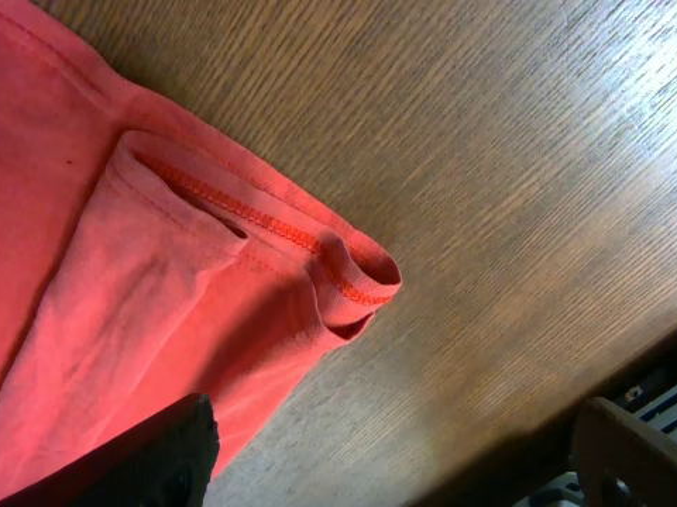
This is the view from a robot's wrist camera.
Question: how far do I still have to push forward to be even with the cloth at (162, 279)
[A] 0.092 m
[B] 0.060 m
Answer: [A]

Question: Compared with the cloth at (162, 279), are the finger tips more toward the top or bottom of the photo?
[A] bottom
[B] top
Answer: [A]

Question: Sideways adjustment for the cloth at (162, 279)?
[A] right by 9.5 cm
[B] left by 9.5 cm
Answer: [B]

